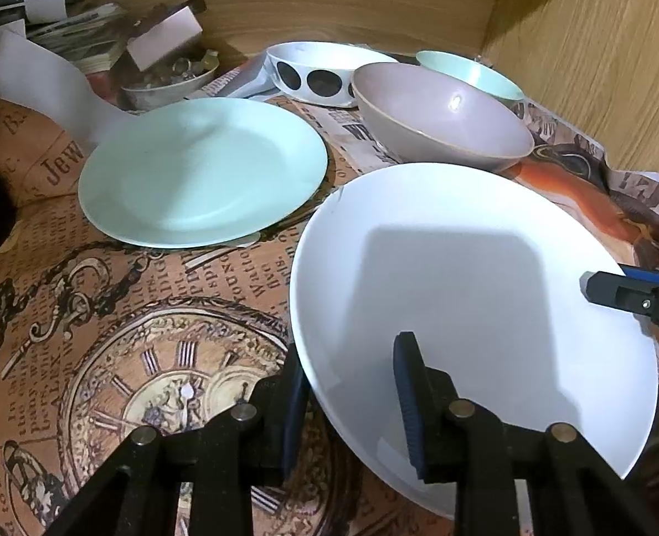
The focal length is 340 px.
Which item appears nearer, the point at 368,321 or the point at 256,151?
the point at 368,321

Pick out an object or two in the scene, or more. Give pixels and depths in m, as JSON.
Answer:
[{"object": "mint bowl", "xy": [470, 72], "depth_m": 0.388}, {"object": "mauve bowl", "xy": [443, 122], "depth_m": 0.294}, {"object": "mint plate", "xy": [205, 172], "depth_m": 0.229}, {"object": "large white plate", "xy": [465, 300], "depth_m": 0.164}]

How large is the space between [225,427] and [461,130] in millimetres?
313

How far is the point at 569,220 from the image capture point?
0.176 meters

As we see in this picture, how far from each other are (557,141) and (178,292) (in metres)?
0.472

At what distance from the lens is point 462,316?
158 mm

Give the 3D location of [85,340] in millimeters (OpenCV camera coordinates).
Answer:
(-125, 38, 138)

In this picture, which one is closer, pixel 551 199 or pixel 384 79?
pixel 551 199

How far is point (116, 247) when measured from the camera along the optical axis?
0.178 m

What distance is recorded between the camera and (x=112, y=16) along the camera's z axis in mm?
183

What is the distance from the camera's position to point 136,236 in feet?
0.547

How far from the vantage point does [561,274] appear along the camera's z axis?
17.2 cm

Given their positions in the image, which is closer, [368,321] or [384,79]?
[368,321]

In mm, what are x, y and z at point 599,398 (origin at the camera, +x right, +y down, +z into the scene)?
(131, 66, 119)

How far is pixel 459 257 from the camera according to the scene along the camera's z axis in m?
0.178

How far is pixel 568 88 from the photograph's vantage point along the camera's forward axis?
316mm

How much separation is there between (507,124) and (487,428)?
0.931 feet

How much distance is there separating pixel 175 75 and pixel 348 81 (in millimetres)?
166
